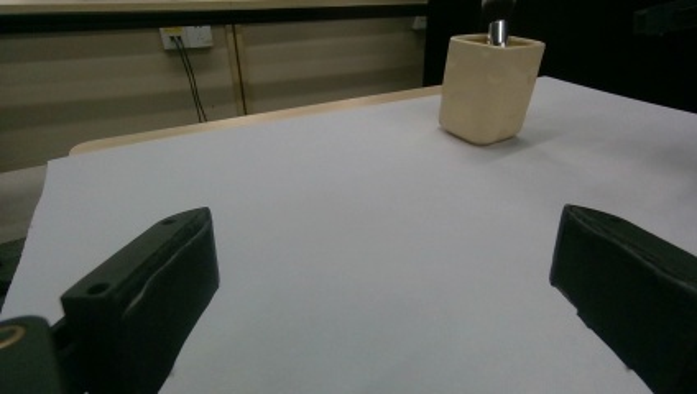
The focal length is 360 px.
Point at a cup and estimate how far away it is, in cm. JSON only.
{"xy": [492, 87], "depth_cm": 36.4}
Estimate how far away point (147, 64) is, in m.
1.238
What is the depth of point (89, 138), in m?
1.254
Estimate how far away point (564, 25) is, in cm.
93.7
